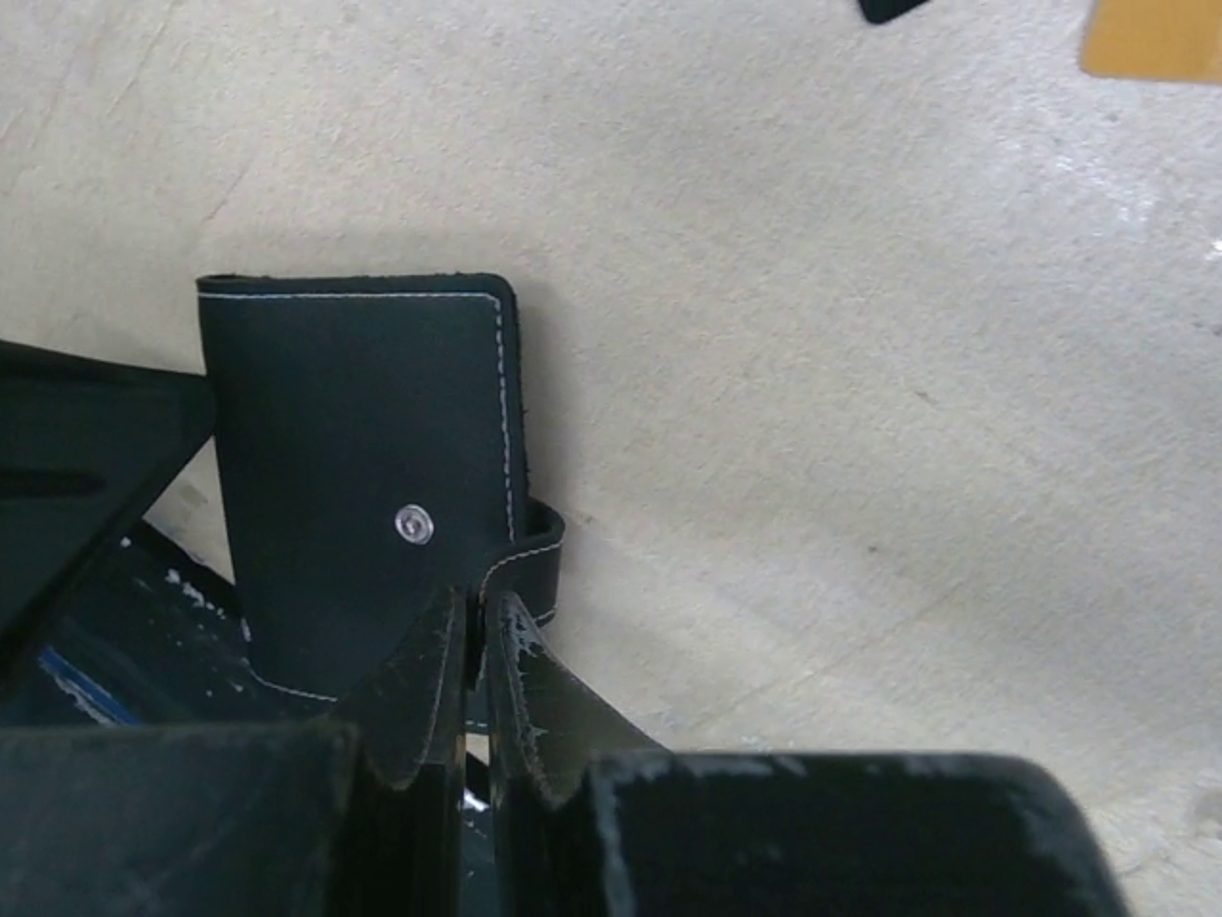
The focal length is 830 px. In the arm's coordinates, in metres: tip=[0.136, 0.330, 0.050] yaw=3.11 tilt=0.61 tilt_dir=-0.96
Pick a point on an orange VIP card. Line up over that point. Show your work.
Orange VIP card: at (1158, 39)
Going straight down, the gripper lands at: (530, 557)
Gap right in the picture ~ 0.090 m
Gap up in the picture ~ 0.094 m
Picture right, in the arm's axes = (cos(yaw), sin(yaw)) = (cos(3.11), sin(3.11)) = (-1.000, 0.032)
Picture up, in the arm's axes = (-sin(yaw), cos(yaw)) = (-0.032, -1.000)
Move = gap right * picture right + gap up * picture up = 0.090 * (-1.000, 0.032) + 0.094 * (-0.032, -1.000) = (-0.093, -0.091) m
Goal = tip + move = (0.136, 0.330) + (-0.093, -0.091) = (0.043, 0.239) m
Length of the move = sqrt((-0.093)**2 + (-0.091)**2) = 0.130 m
Already lined up (within 0.02 m)? 0.130 >= 0.02, so no
